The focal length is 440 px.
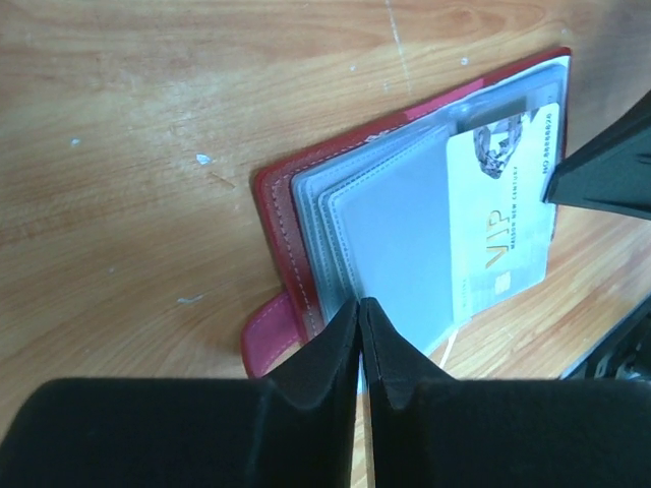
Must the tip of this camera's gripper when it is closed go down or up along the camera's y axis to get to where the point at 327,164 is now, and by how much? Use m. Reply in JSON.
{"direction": "up", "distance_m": 0.044}

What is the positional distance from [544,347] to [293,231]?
0.809ft

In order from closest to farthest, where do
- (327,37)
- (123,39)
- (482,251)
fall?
(123,39) → (327,37) → (482,251)

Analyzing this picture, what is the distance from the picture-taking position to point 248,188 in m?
0.127

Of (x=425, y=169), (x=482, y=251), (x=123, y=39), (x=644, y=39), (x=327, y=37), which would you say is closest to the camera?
(x=123, y=39)

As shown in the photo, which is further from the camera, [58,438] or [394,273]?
[394,273]

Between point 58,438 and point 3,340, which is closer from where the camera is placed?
point 58,438

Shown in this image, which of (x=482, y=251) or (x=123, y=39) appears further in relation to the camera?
(x=482, y=251)

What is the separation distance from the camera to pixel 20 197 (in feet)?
0.317

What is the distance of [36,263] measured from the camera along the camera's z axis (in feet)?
0.336

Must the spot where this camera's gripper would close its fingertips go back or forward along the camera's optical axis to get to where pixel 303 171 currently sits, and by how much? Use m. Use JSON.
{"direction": "back", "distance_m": 0.018}

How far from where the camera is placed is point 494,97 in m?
0.165

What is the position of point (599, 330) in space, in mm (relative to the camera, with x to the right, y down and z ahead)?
(244, 77, 370)

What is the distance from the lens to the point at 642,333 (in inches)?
16.02

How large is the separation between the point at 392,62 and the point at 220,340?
0.104 meters

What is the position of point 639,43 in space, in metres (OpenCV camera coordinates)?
(0.179, -0.115, 0.236)

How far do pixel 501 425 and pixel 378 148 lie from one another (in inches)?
4.59

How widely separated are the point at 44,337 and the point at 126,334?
1.8cm

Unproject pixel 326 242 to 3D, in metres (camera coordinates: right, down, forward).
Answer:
(0.000, 0.000, 0.138)

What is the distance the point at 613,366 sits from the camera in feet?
1.309

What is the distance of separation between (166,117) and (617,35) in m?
0.236

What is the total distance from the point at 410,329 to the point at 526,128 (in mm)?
91

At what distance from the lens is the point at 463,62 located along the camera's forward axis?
159 mm

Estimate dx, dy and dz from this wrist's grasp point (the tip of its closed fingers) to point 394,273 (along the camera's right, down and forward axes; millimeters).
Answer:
(14, -9, 8)

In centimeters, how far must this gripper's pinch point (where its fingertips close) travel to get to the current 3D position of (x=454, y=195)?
5.4

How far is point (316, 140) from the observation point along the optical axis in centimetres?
13.4

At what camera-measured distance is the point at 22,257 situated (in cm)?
10.1
